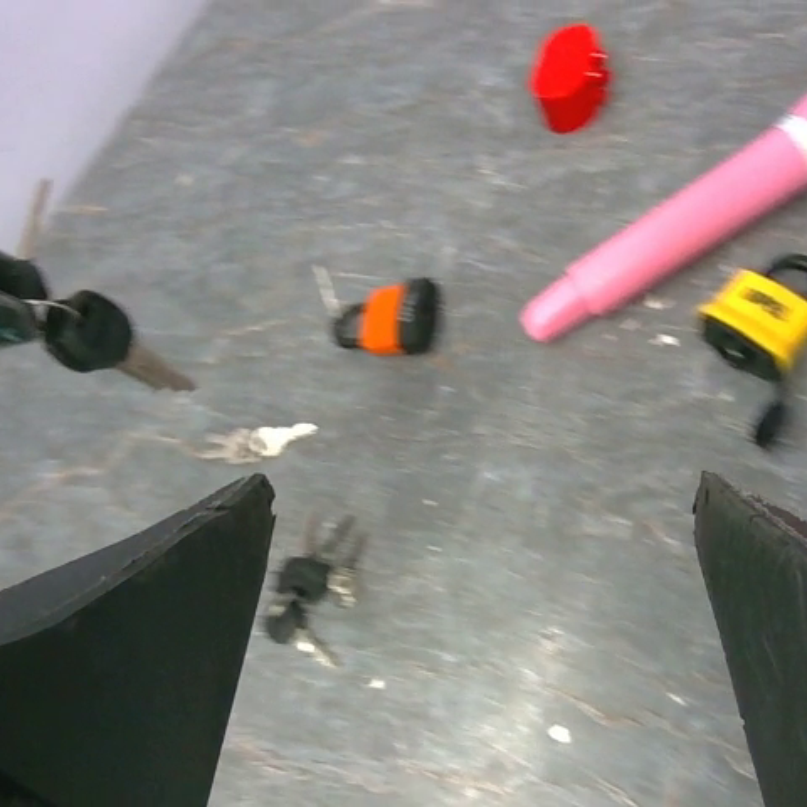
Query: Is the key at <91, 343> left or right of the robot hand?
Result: I'm going with left.
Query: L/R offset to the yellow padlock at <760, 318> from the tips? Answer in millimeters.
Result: Best guess: 131 mm right.
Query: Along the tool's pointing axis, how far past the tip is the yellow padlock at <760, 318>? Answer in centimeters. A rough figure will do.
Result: Estimated 17 cm.
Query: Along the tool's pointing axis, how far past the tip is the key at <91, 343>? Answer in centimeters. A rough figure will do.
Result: 11 cm.
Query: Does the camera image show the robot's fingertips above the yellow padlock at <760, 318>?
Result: No.
